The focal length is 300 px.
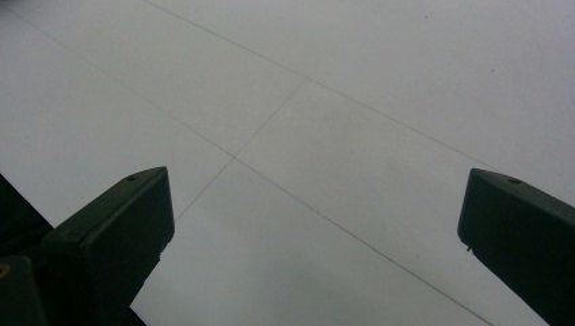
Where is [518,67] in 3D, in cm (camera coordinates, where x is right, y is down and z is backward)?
(19.1, -7.9, -24.1)

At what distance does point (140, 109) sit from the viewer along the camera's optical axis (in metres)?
0.24

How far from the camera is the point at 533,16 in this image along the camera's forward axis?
26.8 centimetres

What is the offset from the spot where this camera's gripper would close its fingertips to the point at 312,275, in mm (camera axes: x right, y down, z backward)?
(6, 59, -61)

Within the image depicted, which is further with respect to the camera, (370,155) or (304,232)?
(370,155)

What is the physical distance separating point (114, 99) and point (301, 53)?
165 millimetres

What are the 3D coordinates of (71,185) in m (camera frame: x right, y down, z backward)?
(-0.155, 0.016, -0.210)

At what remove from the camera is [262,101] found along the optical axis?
0.24 m

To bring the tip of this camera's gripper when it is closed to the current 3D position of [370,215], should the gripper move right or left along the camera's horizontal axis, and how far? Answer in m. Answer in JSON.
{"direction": "right", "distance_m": 0.045}

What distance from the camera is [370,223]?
18.6cm

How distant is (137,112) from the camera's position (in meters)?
0.24

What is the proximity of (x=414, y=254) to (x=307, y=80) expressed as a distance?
0.505ft

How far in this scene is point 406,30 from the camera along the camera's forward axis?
0.27 metres

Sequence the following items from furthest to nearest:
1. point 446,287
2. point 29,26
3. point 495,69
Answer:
point 29,26 → point 495,69 → point 446,287

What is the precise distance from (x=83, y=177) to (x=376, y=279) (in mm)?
212

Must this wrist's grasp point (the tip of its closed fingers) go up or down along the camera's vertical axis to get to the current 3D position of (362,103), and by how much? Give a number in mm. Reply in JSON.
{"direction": "up", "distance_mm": 53}

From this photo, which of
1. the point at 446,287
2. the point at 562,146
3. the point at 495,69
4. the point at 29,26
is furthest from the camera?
the point at 29,26

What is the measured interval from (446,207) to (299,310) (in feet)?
0.37

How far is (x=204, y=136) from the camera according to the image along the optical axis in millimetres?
225

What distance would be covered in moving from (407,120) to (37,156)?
283mm

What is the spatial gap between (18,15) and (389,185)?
0.41m

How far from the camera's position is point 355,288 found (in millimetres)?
168

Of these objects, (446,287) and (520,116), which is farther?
(520,116)

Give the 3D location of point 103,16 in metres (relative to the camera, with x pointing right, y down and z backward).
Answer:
(-0.191, -0.151, -0.304)

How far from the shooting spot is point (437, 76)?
0.24 m

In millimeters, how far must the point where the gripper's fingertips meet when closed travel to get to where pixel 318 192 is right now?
87

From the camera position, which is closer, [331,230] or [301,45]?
[331,230]
